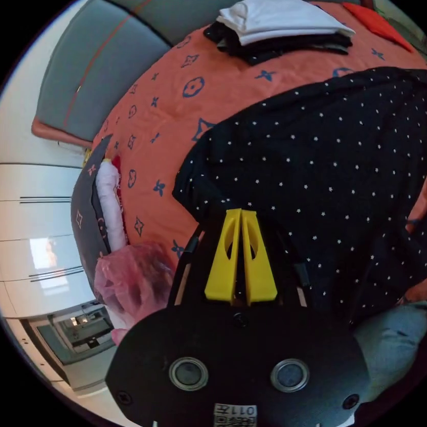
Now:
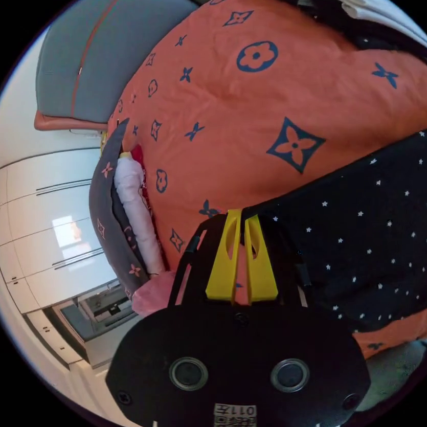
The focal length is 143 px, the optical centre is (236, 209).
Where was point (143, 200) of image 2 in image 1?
[117, 197]
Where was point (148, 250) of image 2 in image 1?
[116, 239]
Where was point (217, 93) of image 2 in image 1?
[170, 113]
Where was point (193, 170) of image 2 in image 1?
[152, 163]
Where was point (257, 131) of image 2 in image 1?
[187, 130]
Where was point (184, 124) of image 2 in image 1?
[150, 135]
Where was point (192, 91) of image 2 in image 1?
[157, 113]
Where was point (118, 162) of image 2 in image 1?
[101, 165]
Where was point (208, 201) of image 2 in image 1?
[160, 180]
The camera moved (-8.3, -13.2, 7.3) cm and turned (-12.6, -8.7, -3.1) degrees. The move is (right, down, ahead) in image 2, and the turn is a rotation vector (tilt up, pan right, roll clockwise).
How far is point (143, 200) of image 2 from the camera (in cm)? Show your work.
Match in image 1: (117, 197)
Lens distortion: too large to triangulate
Depth ≈ 37.4 cm
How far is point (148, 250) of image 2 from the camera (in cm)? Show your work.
Match in image 1: (116, 239)
Lens distortion: too large to triangulate
Depth ≈ 37.9 cm
